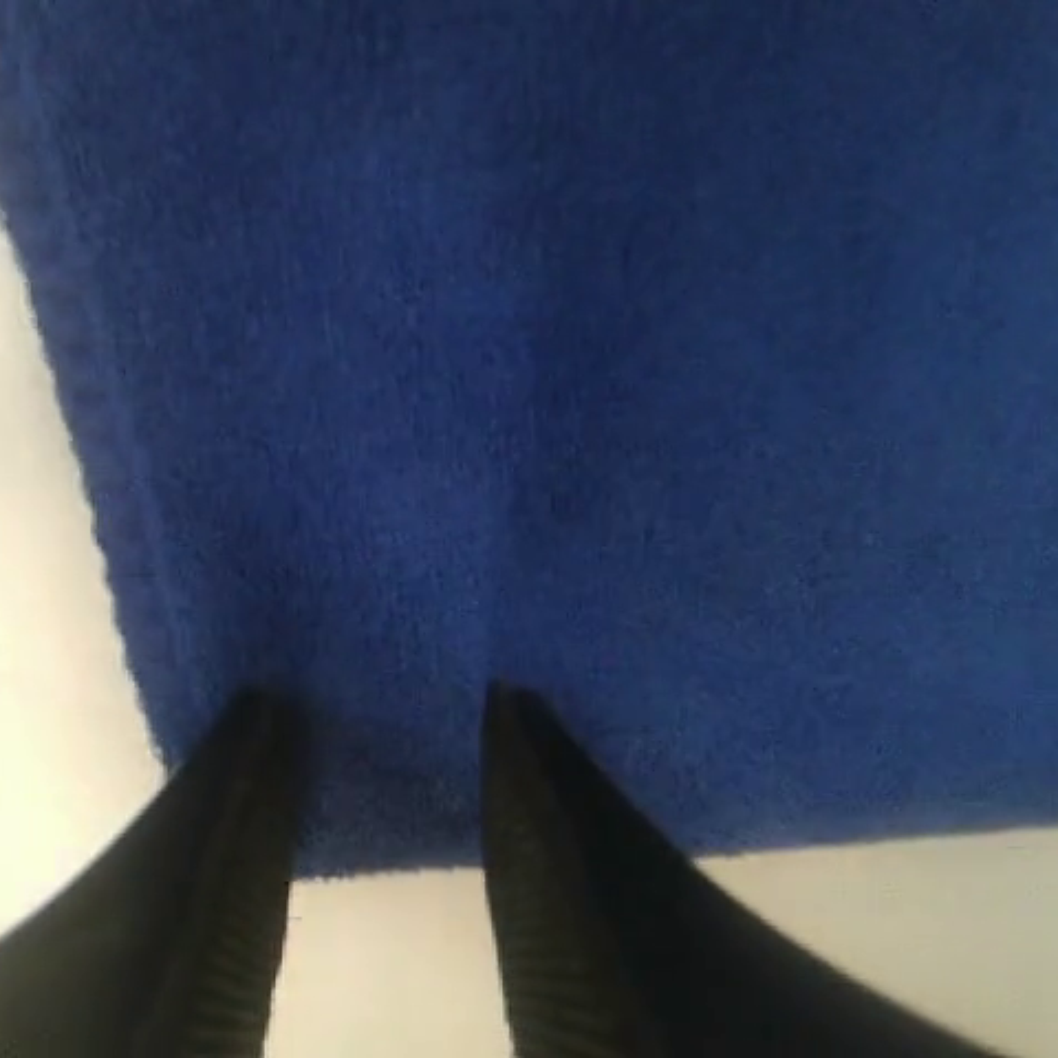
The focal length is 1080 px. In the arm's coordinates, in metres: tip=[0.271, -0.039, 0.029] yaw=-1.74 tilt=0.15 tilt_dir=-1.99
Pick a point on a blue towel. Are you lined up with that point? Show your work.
Blue towel: pixel (605, 353)
Going straight down, the gripper lands at: (367, 706)
Gap right in the picture ≈ 0.026 m
Gap up in the picture ≈ 0.044 m
Picture right, in the arm's axes = (cos(yaw), sin(yaw)) = (cos(-1.74), sin(-1.74)) = (-0.168, -0.986)
Picture up, in the arm's axes = (-sin(yaw), cos(yaw)) = (0.986, -0.168)
Move = gap right · picture right + gap up · picture up = 0.026 · (-0.168, -0.986) + 0.044 · (0.986, -0.168) = (0.039, -0.033) m
Goal = tip + move = (0.271, -0.039) + (0.039, -0.033) = (0.310, -0.072) m
Distance to move = √(0.039² + (-0.033)²) = 0.051 m
Lined up (within 0.02 m)? 0.051 ≥ 0.02, so no
